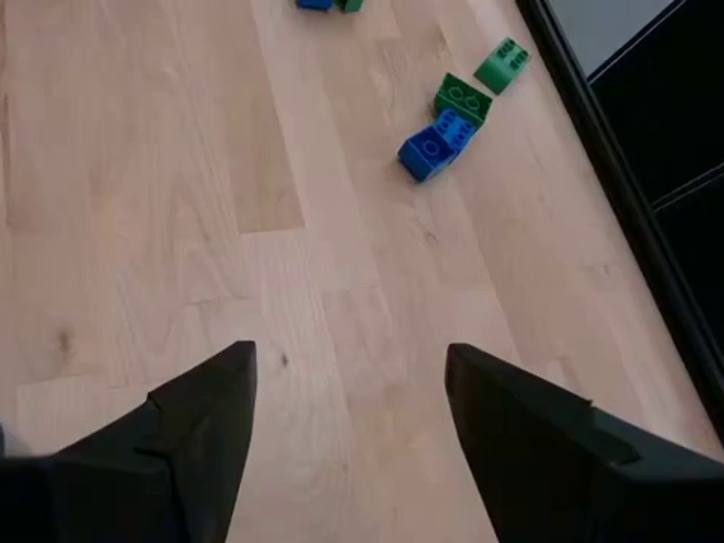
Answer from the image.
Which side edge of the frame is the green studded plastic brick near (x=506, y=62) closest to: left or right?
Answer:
right
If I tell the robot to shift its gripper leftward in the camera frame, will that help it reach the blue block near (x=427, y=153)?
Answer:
no
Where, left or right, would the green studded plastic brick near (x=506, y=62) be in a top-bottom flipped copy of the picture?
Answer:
right
